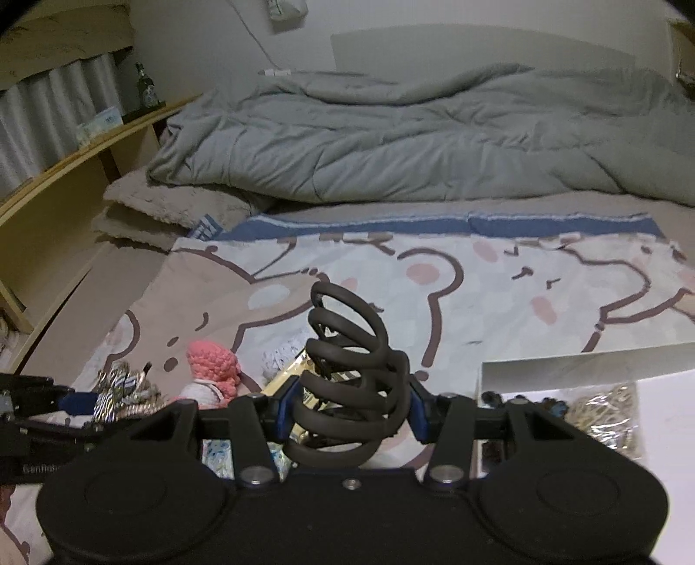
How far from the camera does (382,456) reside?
0.860ft

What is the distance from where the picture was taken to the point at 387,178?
0.624 m

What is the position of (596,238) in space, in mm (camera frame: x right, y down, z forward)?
(389, -102, 406)

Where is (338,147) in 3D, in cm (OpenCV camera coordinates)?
(-3.5, -33.2, 63.8)

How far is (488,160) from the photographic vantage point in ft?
1.914

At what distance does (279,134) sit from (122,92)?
3.386 feet

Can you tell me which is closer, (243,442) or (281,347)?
(243,442)

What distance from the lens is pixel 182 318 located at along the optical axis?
18.18 inches

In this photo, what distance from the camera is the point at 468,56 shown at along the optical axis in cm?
79.3

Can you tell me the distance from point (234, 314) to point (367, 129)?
515mm

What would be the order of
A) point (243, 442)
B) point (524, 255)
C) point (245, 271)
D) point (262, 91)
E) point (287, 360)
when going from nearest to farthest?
1. point (243, 442)
2. point (287, 360)
3. point (524, 255)
4. point (245, 271)
5. point (262, 91)

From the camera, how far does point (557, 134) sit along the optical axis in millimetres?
540

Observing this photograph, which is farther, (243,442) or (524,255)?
(524,255)

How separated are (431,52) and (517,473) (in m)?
1.175

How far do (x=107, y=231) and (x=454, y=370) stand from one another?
91.0cm

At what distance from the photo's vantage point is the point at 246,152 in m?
0.611

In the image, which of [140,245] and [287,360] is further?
[140,245]

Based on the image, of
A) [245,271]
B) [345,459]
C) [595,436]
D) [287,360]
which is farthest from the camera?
[245,271]

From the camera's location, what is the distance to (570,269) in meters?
0.384

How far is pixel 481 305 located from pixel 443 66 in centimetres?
92.5

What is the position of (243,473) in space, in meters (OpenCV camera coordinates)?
(-0.022, 0.034, 0.055)

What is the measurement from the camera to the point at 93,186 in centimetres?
81.0

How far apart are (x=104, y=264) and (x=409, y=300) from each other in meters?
0.776
